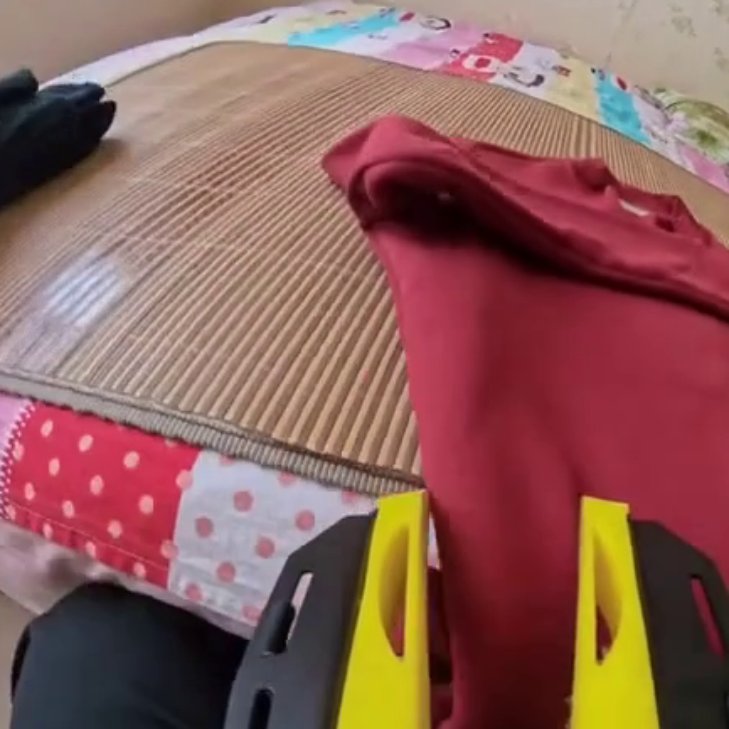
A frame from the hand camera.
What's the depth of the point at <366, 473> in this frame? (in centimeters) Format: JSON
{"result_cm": 20.1}
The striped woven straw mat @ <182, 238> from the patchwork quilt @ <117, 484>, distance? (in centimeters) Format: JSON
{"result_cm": 19.4}
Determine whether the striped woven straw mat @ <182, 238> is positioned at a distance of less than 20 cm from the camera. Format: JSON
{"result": false}
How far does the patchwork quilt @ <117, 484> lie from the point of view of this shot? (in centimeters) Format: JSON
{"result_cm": 20.3}
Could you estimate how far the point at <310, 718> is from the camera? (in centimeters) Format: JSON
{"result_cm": 6.2}
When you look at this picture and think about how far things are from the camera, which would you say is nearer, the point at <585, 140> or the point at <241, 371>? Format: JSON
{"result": "point at <241, 371>"}
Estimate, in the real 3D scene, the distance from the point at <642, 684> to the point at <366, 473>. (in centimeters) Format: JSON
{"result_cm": 15.3}
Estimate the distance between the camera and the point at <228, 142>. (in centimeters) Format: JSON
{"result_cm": 47.8}
